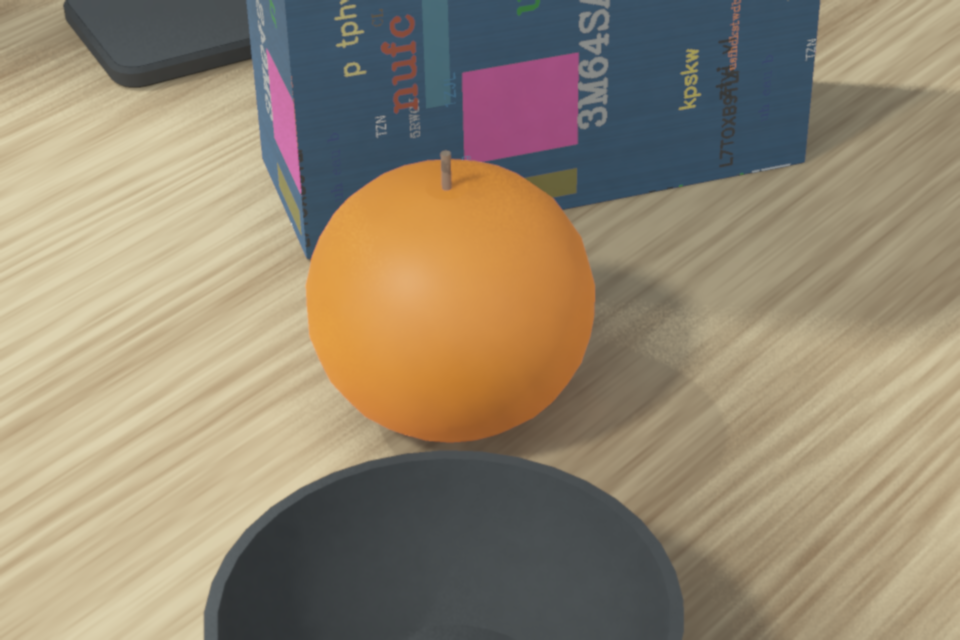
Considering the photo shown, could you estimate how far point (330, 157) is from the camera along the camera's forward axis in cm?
56.6

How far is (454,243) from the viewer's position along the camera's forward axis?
1.556ft

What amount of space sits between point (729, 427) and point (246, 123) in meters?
0.218

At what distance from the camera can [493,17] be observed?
0.556 metres

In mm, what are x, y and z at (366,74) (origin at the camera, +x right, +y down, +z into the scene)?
(-32, -70, 554)

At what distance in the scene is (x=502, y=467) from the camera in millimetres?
452

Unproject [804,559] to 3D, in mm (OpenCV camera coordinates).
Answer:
(80, 59, 478)

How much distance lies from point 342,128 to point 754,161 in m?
0.138

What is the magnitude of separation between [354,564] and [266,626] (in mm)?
29

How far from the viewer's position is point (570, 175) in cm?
59.7

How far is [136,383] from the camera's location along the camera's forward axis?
53.8cm

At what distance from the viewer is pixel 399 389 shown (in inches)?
18.92

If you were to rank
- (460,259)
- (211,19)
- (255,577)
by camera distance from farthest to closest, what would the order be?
(211,19), (460,259), (255,577)

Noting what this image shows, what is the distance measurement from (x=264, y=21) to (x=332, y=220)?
0.099 meters

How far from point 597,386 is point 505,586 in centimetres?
9.3

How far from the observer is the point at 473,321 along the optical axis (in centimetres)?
47.2

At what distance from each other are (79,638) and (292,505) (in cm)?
6.5

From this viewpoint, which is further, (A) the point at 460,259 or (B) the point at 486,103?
(B) the point at 486,103

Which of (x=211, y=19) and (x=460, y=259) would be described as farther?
(x=211, y=19)

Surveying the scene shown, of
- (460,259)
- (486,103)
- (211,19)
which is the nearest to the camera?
(460,259)

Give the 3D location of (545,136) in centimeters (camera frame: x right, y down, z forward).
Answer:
(2.0, -5.5, 58.6)

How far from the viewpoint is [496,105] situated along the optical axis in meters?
0.574
